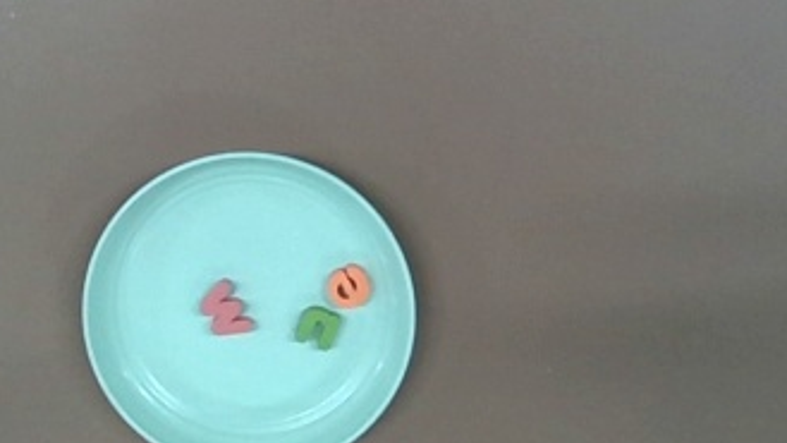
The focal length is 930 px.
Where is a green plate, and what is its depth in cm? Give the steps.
Pixel: (163, 389)
Edges: (82, 313), (417, 313)
Span in pixels = 417 − 82 = 335 px
Physical span ≈ 20.0 cm
Distance from the camera = focal length × physical span ÷ span in pixels = 930 × 20.0 ÷ 335 = 55.5 cm
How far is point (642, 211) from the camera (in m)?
0.557
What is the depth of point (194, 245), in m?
0.564
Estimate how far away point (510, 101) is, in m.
0.552
